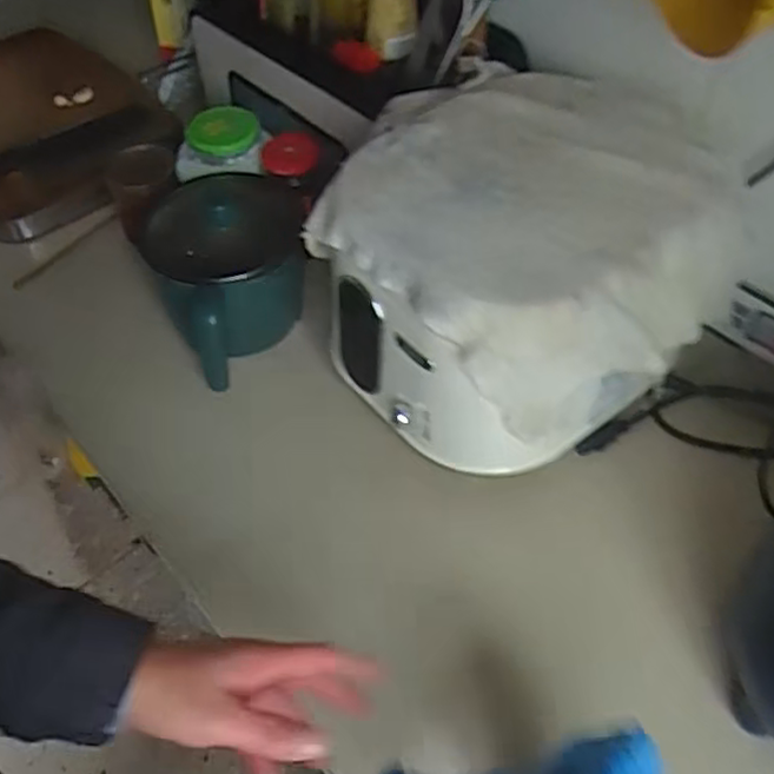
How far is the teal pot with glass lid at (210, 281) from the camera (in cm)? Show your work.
Edges: (221, 174), (221, 391)
Actual span ≈ 21.9 cm
Apparent span = 391 - 174 = 217 px
Focal length ≈ 780 px
Depth = focal length * actual span / apparent span = 780 * 21.9 / 217 = 78.7 cm
